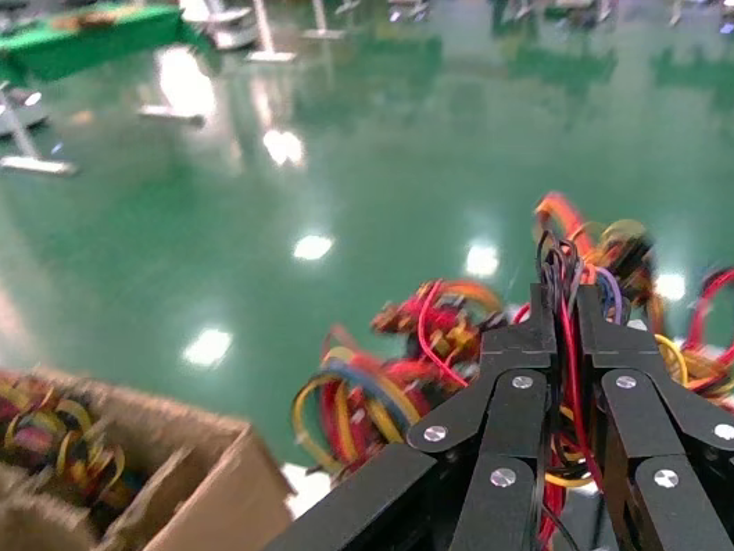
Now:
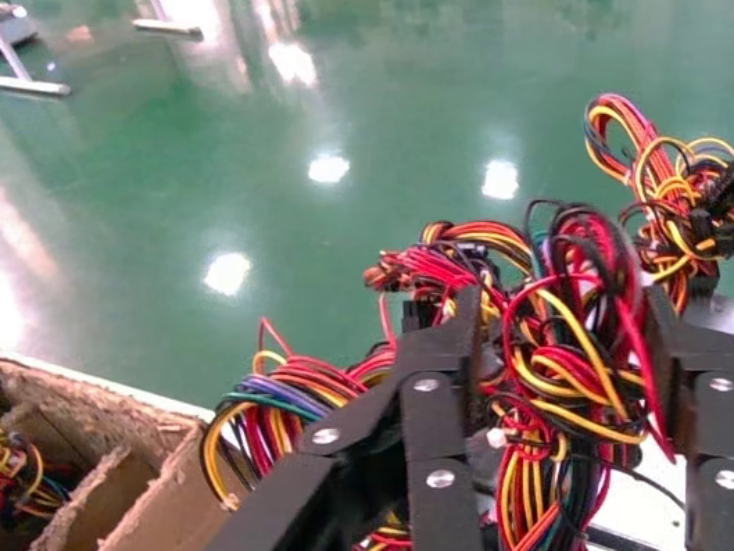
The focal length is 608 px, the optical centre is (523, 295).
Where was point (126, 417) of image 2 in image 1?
[190, 425]
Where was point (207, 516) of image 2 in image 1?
[252, 499]
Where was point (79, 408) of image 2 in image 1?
[152, 420]
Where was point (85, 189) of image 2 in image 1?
[84, 261]
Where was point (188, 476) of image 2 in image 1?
[242, 464]
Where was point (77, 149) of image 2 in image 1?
[78, 224]
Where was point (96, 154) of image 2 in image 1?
[96, 229]
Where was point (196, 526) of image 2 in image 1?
[244, 505]
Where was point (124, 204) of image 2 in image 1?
[121, 276]
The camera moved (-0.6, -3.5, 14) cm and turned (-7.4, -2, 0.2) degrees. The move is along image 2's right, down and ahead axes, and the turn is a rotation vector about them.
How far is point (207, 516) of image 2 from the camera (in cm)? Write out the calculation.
In image 1: (252, 499)
Lens distortion: small
Without the rotation = (252, 499) rotated by (7.4, 2, -0.2) degrees = (286, 413)
Parallax in y = 413 - 516 = -103 px
Pixels from centre = 413 - 295 = 118 px
Depth = (focal length * move down - pixels from centre * move ahead) / parallax = (608 * (-3.5) - 118 * 14) / (-103) = (-2128 - 1652) / (-103) = -3780 / (-103) = 36.7 cm
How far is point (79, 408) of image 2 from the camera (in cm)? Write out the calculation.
In image 1: (152, 420)
Lens distortion: small
Without the rotation = (152, 420) rotated by (7.4, 2, -0.2) degrees = (187, 339)
Parallax in x = 187 - 79 = 108 px
Pixels from centre = 187 - 523 = -336 px
Depth = (focal length * move right - pixels from centre * move ahead) / parallax = (608 * (-0.6) - (-336) * 14) / 108 = (-364.8 - (-4704)) / 108 = 4339.2 / 108 = 40.2 cm
